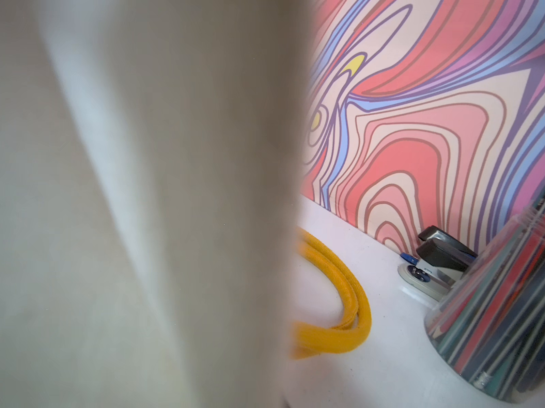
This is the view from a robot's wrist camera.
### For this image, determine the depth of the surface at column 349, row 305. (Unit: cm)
26.2 cm.

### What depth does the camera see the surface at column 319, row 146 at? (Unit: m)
0.482 m.

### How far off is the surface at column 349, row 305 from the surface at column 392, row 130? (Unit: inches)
10.8 in.

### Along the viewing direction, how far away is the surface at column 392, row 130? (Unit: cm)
39.6 cm.

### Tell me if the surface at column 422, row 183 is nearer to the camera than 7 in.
No.

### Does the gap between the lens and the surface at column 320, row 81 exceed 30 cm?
Yes.

